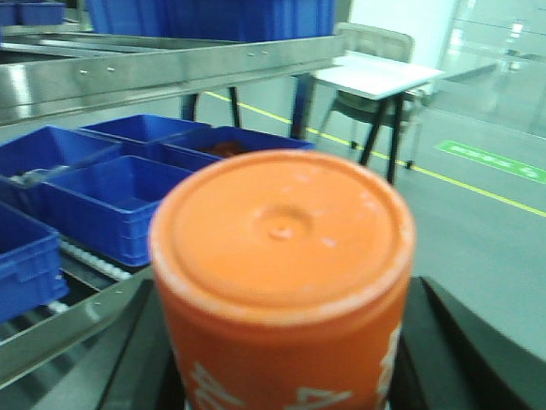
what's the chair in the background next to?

it's right by the table with the white top.

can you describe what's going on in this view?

a rounded orange object with some white markings is right up close to the camera, with dark gripper parts on either side of it. behind it there are blue plastic bins along a metal-framed conveyor on the left. further back there's a white-topped table with a chair on a pale floor with yellow lines.

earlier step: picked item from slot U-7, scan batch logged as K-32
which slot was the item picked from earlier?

slot U-7

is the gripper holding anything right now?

it looks like it's holding a rounded orange object with white markings.

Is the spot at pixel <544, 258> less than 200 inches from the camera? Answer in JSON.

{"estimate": true}

